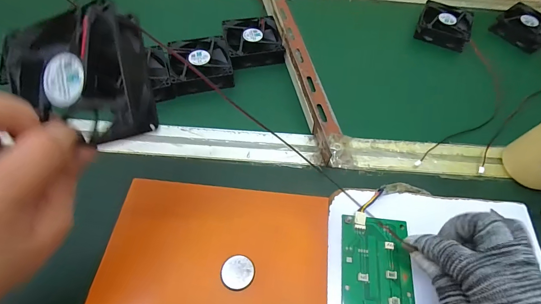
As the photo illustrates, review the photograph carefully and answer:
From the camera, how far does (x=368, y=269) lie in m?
0.28

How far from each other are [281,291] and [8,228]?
0.653ft

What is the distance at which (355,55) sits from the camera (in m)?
0.55

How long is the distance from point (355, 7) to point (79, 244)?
0.54m

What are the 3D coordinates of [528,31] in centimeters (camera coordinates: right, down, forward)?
(42.0, -19.6, 47.2)

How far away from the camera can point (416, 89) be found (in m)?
0.52

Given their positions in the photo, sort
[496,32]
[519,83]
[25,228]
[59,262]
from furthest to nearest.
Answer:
[496,32]
[519,83]
[59,262]
[25,228]

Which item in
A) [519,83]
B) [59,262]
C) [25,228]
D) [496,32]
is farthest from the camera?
[496,32]

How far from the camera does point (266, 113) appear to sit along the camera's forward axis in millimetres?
444

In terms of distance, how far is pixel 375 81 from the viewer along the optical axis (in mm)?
548

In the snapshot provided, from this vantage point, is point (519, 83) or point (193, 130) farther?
point (519, 83)

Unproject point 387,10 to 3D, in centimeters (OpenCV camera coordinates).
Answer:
(20.6, -24.9, 52.4)

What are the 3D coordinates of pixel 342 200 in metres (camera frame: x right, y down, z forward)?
(0.076, 0.051, 0.319)

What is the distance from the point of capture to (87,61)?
0.18m

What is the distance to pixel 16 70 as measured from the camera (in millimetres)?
201

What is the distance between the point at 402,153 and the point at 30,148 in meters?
0.35

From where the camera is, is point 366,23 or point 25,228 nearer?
point 25,228

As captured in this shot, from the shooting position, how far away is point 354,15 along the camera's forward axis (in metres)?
0.54

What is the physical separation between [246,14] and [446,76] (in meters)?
0.35

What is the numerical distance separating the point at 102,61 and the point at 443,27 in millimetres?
491

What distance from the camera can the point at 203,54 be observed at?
41.9 cm

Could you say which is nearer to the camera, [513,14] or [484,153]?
[484,153]

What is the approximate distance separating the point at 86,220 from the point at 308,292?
25.1cm
